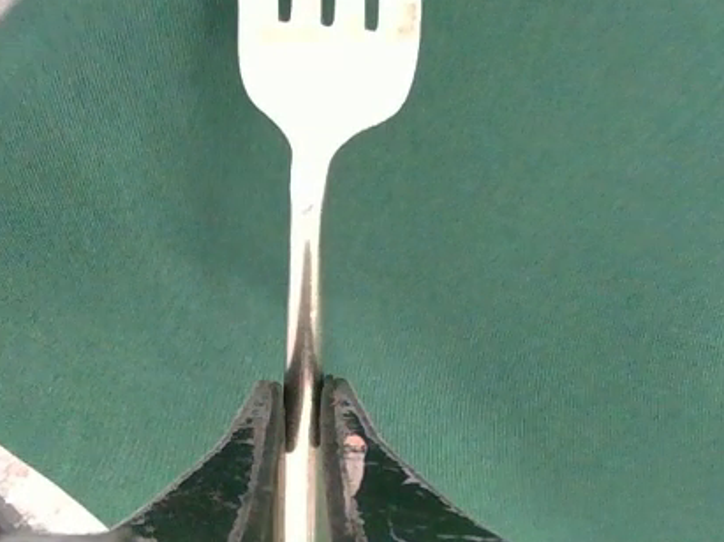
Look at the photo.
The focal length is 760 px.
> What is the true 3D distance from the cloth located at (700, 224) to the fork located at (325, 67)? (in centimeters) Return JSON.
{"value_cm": 8.1}
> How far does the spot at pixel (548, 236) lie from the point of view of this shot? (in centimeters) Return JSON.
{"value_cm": 15.4}
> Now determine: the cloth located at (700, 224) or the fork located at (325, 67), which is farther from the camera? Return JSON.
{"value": "cloth"}
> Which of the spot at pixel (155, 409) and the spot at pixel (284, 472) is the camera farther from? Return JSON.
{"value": "spot at pixel (155, 409)"}
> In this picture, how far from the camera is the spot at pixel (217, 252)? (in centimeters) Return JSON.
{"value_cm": 15.8}
